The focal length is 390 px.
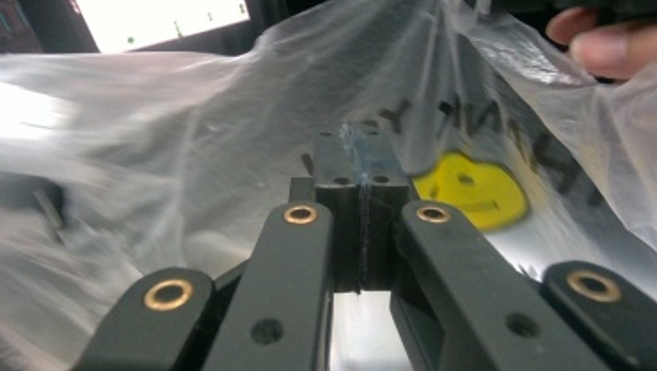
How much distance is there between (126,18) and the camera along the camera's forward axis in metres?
1.36

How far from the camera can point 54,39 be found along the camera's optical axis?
1258 millimetres

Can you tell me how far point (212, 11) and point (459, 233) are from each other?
165.2 centimetres

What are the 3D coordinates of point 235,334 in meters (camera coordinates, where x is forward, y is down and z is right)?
(0.052, 0.020, -0.012)

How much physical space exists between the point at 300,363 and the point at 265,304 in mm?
12

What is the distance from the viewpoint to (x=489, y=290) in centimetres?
6.0

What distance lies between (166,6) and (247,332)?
5.362 ft

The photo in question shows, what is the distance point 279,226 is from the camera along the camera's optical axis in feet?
0.25

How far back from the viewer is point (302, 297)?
58 mm

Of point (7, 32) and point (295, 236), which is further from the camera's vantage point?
point (7, 32)

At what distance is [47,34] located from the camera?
124.4cm

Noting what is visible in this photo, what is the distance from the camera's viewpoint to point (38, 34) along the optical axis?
122.9 centimetres

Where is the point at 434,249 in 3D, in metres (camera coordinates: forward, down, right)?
(0.070, 0.012, 0.019)

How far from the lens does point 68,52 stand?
1291mm

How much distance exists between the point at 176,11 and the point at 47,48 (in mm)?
451

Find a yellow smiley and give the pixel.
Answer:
(467,189)

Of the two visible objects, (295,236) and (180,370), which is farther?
(295,236)

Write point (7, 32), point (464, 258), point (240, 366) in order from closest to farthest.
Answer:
1. point (240, 366)
2. point (464, 258)
3. point (7, 32)
